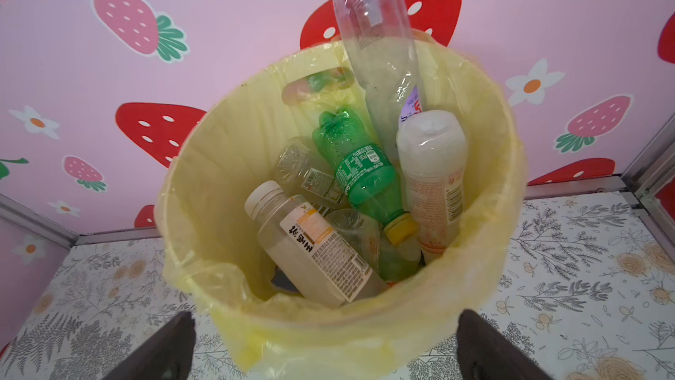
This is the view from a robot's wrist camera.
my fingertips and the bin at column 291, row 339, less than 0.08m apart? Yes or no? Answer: yes
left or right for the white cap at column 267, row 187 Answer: left
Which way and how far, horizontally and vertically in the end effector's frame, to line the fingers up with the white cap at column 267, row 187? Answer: left 57mm; down 49mm
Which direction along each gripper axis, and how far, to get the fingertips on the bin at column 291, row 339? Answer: left 16mm; down 40mm; forward 23mm
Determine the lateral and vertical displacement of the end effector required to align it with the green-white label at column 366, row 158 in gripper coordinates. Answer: right 46mm; down 26mm
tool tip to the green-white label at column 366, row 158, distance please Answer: 204mm
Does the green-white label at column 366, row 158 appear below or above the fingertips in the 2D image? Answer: above
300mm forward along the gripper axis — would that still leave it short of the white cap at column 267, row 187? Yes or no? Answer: no
